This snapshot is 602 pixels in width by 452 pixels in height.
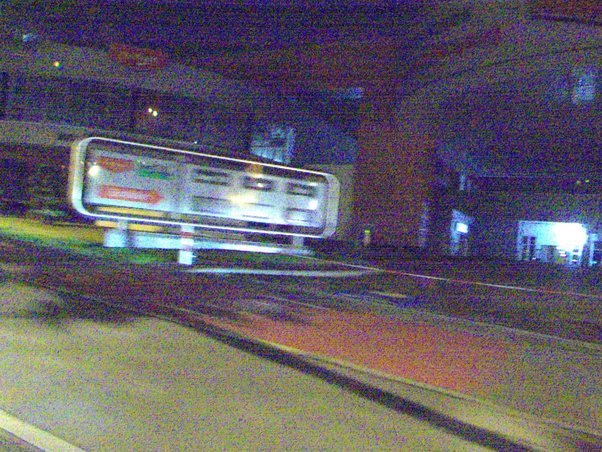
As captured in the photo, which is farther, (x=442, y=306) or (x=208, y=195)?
(x=208, y=195)

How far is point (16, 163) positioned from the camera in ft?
140

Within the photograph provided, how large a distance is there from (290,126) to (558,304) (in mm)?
35261

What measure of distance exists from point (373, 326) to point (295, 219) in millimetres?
9455

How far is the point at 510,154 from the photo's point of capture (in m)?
47.9

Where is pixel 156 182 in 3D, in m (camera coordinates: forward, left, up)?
(14.93, 4.20, 1.21)

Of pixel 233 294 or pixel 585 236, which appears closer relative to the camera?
pixel 233 294

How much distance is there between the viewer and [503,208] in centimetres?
5162

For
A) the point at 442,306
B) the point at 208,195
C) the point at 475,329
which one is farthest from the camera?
the point at 208,195

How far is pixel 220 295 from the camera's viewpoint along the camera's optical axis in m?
8.84

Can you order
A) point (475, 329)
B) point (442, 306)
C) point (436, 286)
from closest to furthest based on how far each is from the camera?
point (475, 329), point (442, 306), point (436, 286)

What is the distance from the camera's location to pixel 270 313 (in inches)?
302

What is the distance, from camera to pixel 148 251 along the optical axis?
46.5ft

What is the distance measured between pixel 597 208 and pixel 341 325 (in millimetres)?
49079

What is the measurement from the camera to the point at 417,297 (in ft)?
35.7

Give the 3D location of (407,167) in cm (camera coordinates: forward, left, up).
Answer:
(4217, -898, 470)

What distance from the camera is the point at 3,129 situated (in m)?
35.9

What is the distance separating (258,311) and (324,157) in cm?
4378

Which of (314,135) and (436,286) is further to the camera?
(314,135)

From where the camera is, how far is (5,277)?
8595 millimetres

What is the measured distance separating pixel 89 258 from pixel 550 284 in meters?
13.7

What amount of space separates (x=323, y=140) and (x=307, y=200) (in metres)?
34.1

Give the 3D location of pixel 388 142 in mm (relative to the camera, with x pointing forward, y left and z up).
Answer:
(43107, -7551, 6850)
